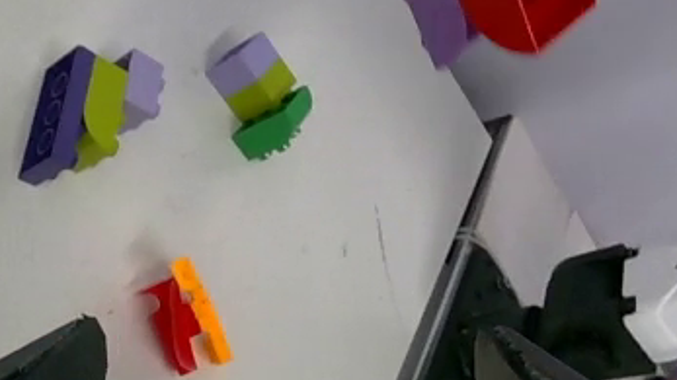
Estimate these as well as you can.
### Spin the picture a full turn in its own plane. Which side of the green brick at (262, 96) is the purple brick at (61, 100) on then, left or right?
left

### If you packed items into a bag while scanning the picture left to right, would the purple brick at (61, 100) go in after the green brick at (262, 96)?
no

